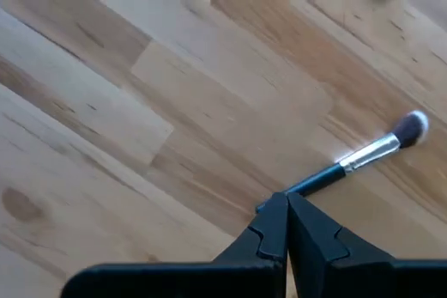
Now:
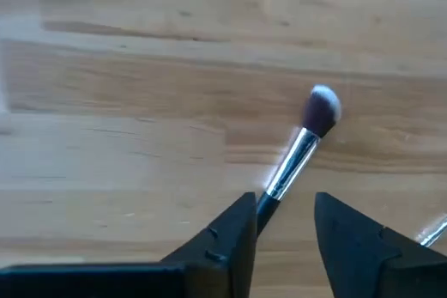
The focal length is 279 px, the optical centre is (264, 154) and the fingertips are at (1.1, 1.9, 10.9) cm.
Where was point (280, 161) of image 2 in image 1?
[357, 149]
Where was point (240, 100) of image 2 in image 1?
[357, 89]
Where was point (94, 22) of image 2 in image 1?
out of view
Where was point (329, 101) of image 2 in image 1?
[421, 124]
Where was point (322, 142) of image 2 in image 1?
[397, 153]
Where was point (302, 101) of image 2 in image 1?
[399, 117]
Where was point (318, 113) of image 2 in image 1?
[409, 128]
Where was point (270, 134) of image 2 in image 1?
[363, 126]
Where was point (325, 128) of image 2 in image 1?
[406, 143]
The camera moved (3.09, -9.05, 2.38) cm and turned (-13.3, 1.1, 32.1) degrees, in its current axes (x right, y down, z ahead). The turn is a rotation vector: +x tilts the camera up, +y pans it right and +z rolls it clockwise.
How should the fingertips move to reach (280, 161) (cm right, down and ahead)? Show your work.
Match in image 1: (357, 149)
Lens distortion: small
Without the rotation = (357, 149) rotated by (13.3, -1.1, -32.1) degrees = (320, 36)
Parallax in y = 36 - 161 = -125 px
Pixels from centre = 36 - 154 = -118 px
Depth = (focal length * move down - pixels from centre * move ahead) / parallax = (279 * (-9.05) - (-118) * 2.38) / (-125) = (-2524.95 - (-280.84)) / (-125) = -2244.11 / (-125) = 18.0 cm
Right of the camera = (x - centre x) * depth / focal length = (280 - 264) * 18.0 / 279 = 1.0 cm
Down from the camera = (y - centre y) * depth / focal length = (161 - 154) * 18.0 / 279 = 0.5 cm
Offset = (right, down, depth) - fingertips = (1.0, 0.5, 18.0) - (1.1, 1.9, 10.9) = (-0.1, -1.4, 7.1) cm
Between the fingers? no
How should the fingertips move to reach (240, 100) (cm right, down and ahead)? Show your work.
Match in image 1: (357, 89)
Lens distortion: small
Without the rotation = (357, 89) rotated by (13.3, -1.1, -32.1) degrees = (288, -25)
Parallax in y = -25 - 100 = -125 px
Pixels from centre = -25 - 154 = -179 px
Depth = (focal length * move down - pixels from centre * move ahead) / parallax = (279 * (-9.05) - (-179) * 2.38) / (-125) = (-2524.95 - (-426.02)) / (-125) = -2098.93 / (-125) = 16.8 cm
Right of the camera = (x - centre x) * depth / focal length = (240 - 264) * 16.8 / 279 = -1.4 cm
Down from the camera = (y - centre y) * depth / focal length = (100 - 154) * 16.8 / 279 = -3.3 cm
Offset = (right, down, depth) - fingertips = (-1.4, -3.3, 16.8) - (1.1, 1.9, 10.9) = (-2.5, -5.2, 5.9) cm
Between the fingers? no
